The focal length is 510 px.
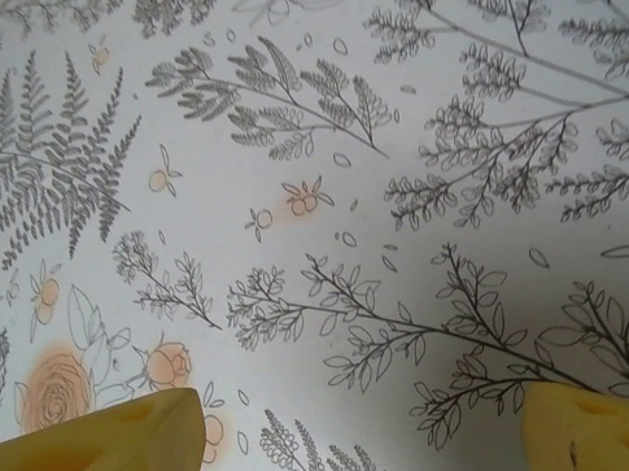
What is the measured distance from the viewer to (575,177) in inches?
4.39

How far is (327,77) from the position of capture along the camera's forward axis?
154 millimetres

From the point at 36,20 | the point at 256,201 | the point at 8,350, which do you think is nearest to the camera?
the point at 256,201

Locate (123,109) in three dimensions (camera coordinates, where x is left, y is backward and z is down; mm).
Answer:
(75, -205, -50)

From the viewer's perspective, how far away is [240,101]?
0.172m

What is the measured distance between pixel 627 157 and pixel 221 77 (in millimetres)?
131

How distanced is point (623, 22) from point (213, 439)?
0.156m

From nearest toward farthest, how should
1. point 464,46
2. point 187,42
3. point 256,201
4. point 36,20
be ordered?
point 464,46
point 256,201
point 187,42
point 36,20

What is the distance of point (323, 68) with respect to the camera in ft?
0.510

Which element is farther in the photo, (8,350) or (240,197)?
(8,350)

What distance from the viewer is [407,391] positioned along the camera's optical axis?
0.408 ft

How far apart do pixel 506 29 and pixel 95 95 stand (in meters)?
0.168

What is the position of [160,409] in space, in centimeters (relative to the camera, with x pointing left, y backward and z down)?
(2.5, -8.4, 2.8)

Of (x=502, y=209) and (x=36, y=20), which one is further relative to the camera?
(x=36, y=20)

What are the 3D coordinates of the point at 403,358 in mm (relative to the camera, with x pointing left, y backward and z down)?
(-22, -126, 31)

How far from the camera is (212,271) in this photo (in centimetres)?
16.5

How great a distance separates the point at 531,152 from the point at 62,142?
19.2 cm

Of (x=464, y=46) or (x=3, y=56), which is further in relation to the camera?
(x=3, y=56)

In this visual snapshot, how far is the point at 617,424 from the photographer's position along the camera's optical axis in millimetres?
70

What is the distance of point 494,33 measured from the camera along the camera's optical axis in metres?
0.128

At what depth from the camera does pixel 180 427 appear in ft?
0.287

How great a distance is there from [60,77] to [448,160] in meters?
0.189

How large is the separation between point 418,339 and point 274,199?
2.43 inches
